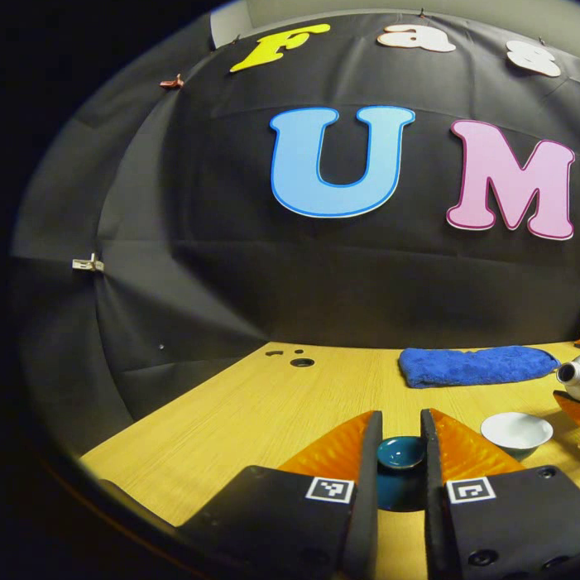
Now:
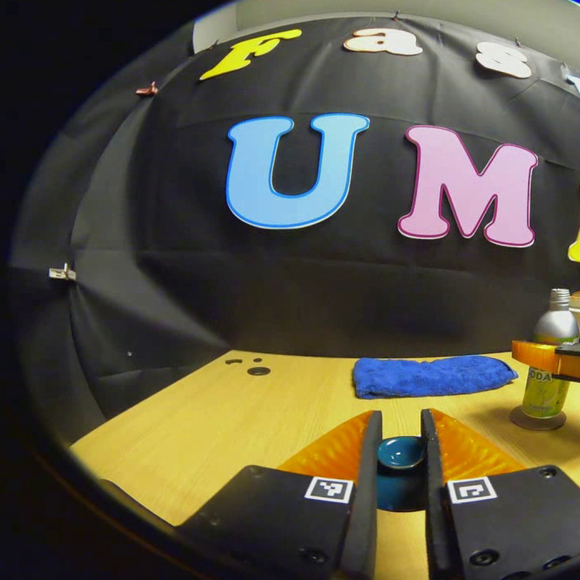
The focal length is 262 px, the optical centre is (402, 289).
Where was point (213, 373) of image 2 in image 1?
[253, 365]
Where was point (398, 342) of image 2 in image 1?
[443, 333]
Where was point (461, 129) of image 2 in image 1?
[502, 124]
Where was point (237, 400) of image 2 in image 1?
[281, 392]
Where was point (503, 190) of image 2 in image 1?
[544, 184]
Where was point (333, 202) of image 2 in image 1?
[383, 192]
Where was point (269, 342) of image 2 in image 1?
[310, 333]
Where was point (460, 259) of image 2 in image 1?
[505, 250]
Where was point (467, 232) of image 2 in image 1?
[512, 224]
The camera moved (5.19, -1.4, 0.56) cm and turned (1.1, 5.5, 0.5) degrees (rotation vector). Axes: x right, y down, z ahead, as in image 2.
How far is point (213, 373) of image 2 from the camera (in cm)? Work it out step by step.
Same point in image 1: (253, 365)
Lens distortion: too large to triangulate
Depth: about 42.6 cm
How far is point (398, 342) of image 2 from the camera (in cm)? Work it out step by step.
Same point in image 1: (443, 333)
Lens distortion: too large to triangulate
Depth: about 63.6 cm
